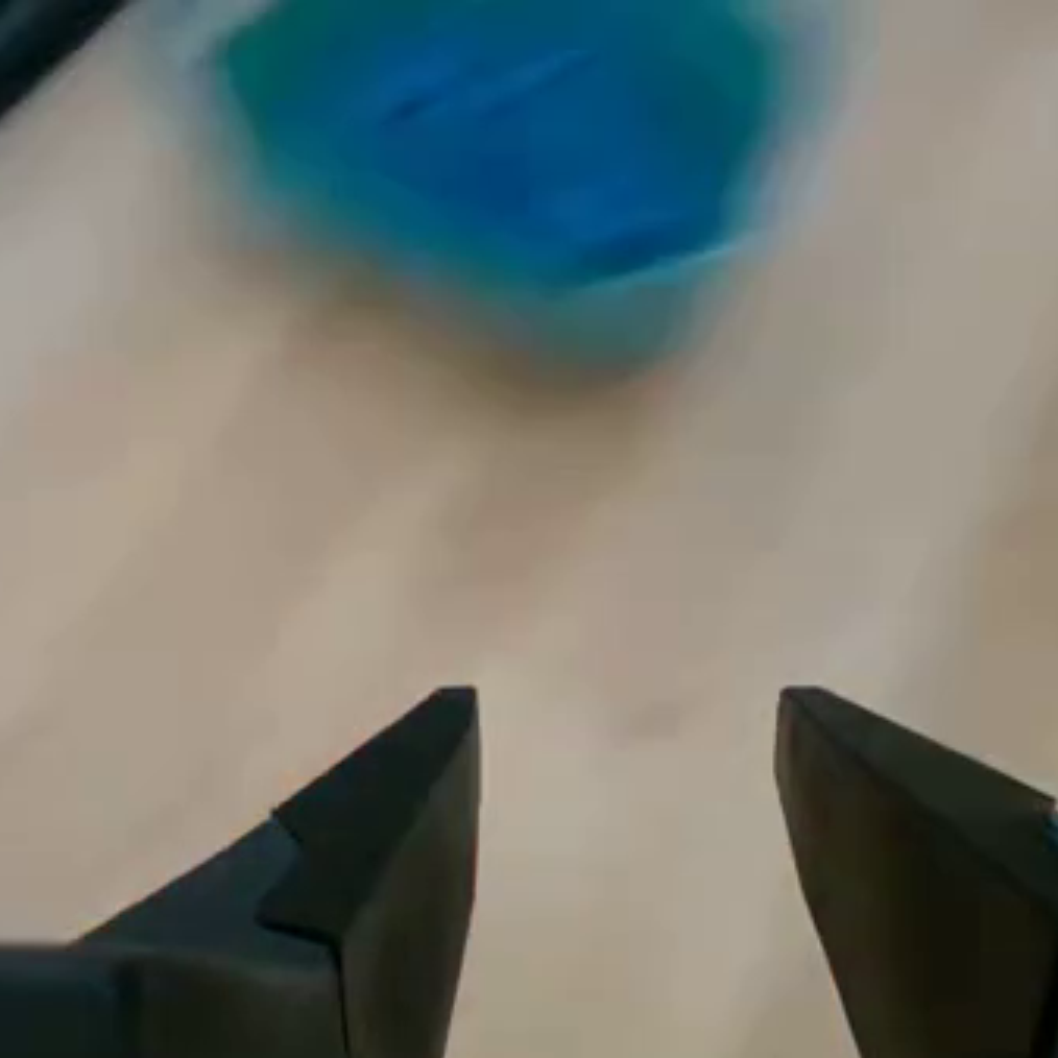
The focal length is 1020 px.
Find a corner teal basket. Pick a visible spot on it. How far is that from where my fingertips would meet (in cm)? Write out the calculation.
Where the fingertips would meet: at (631, 750), depth: about 11.0 cm
Corner teal basket: at (511, 142), depth: about 26.5 cm
Forward = object depth - fingertip depth = 26.5 - 11.0 = 15.5 cm
Right of the fingertips: about -1.7 cm
Down from the fingertips: about -13.2 cm
Total distance = sqrt(forward^2 + right^2 + down^2) = sqrt(15.5^2 + (-1.7)^2 + (-13.2)^2) = 20.4 cm
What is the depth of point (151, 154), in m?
0.295
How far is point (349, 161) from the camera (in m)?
0.274
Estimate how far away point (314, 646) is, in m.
0.246
